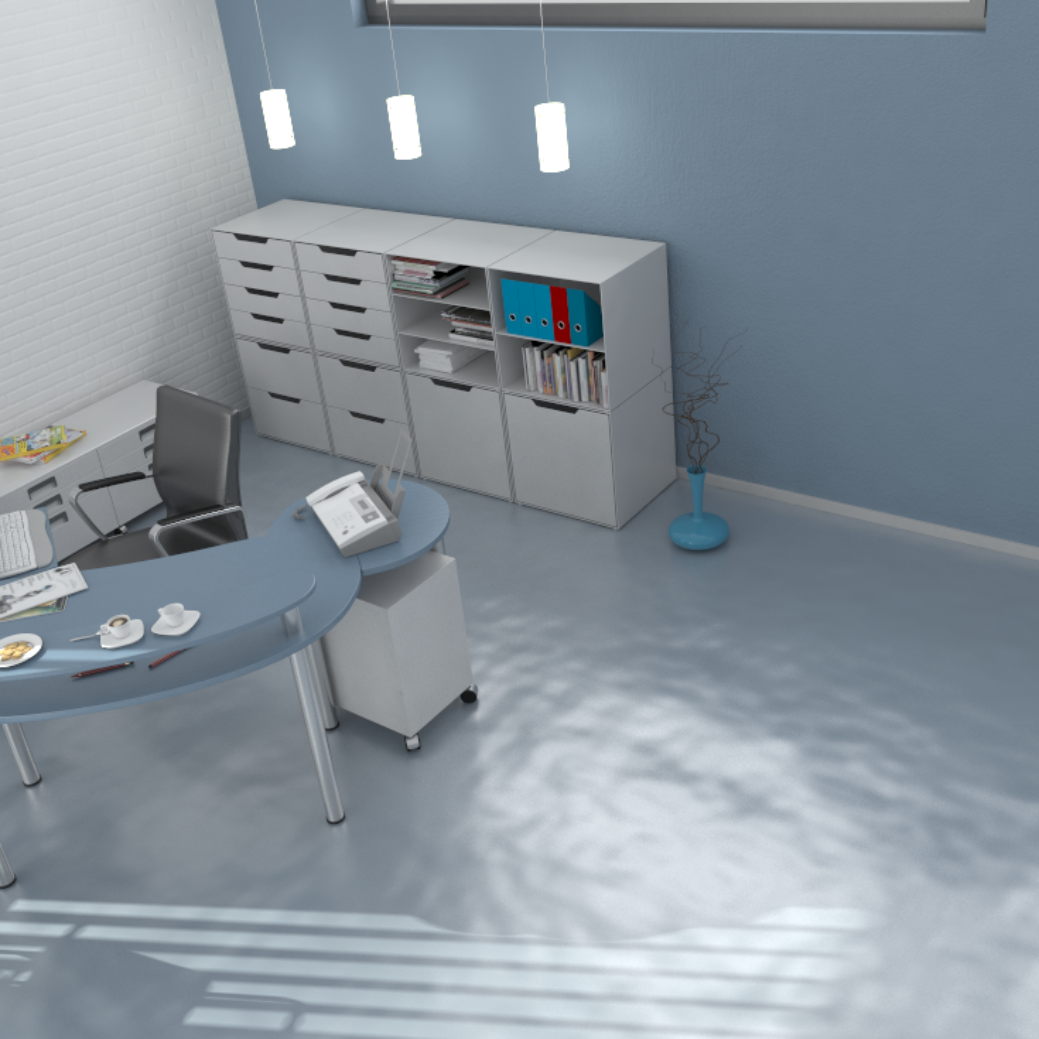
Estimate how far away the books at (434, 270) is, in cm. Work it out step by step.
Edges: (391, 263), (467, 269)
Physical span ~ 34.0 cm
Span in pixels = sqrt((467 - 391)**2 + (269 - 263)**2) = 76 px
Focal length ~ 1250 px
Distance = focal length * physical span / span in pixels = 1250 * 34.0 / 76 = 559.2 cm
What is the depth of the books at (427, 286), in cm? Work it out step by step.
Edges: (391, 290), (468, 281)
Physical span ~ 35.1 cm
Span in pixels = sqrt((468 - 391)**2 + (290 - 281)**2) = 78 px
Distance = focal length * physical span / span in pixels = 1250 * 35.1 / 78 = 562.5 cm
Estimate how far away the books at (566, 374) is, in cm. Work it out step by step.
Edges: (565, 351), (567, 398)
Physical span ~ 20.4 cm
Span in pixels = sqrt((567 - 565)**2 + (398 - 351)**2) = 47 px
Distance = focal length * physical span / span in pixels = 1250 * 20.4 / 47 = 542.6 cm
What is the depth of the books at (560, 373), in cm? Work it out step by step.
Edges: (560, 348), (561, 398)
Physical span ~ 21.8 cm
Span in pixels = sqrt((561 - 560)**2 + (398 - 348)**2) = 50 px
Distance = focal length * physical span / span in pixels = 1250 * 21.8 / 50 = 545.0 cm
